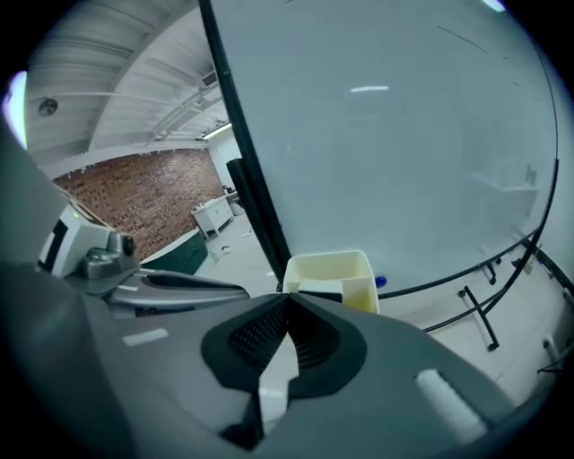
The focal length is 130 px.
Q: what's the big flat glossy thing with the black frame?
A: a whiteboard
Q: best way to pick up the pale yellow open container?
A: pinch one side wall, keep it upright
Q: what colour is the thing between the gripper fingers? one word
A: White
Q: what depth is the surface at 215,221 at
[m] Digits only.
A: 3.01
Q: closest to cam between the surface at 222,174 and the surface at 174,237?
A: surface at 174,237
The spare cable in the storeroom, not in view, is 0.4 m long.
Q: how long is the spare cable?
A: The spare cable is 0.4 m long.
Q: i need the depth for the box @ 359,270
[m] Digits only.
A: 0.19
